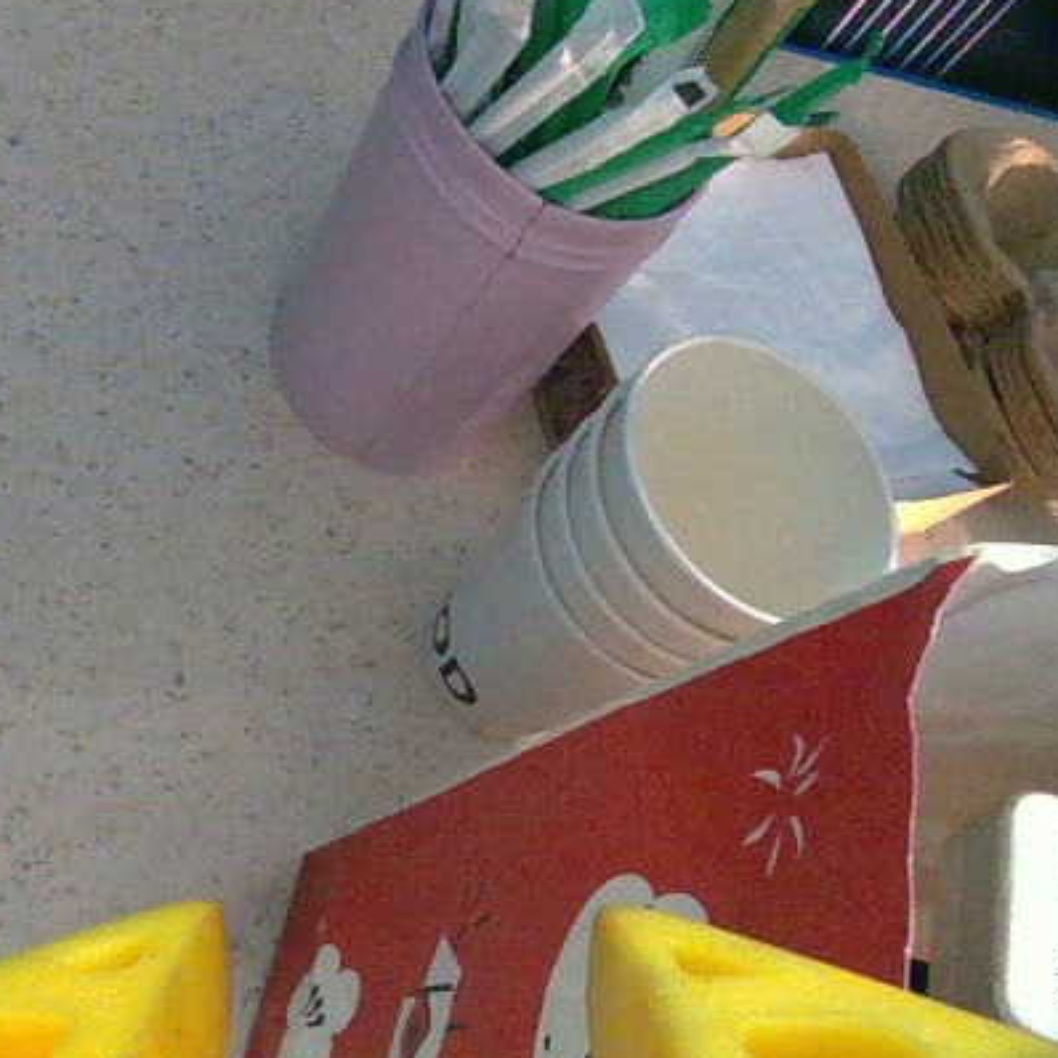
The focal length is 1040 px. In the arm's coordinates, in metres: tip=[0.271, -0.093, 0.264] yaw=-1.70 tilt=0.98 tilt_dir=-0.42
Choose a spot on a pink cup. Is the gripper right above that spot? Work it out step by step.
Pink cup: pixel (442, 288)
Going straight down, the gripper lands at: (75, 1038)
Offset right in the image: about 0.069 m
Offset up in the image: about 0.216 m
Image right, in the arm's axes = (cos(yaw), sin(yaw)) = (cos(-1.70), sin(-1.70)) = (-0.129, -0.992)
Image up, in the arm's axes = (-sin(yaw), cos(yaw)) = (0.992, -0.129)
Move = offset right * image right + offset up * image up = 0.069 * (-0.129, -0.992) + 0.216 * (0.992, -0.129) = (0.205, -0.096) m
Target = tip + move = (0.271, -0.093) + (0.205, -0.096) = (0.476, -0.189) m
Length of the move = sqrt(0.205^2 + (-0.096)^2) = 0.226 m
Lined up (within 0.02 m)? 0.226 >= 0.02, so no
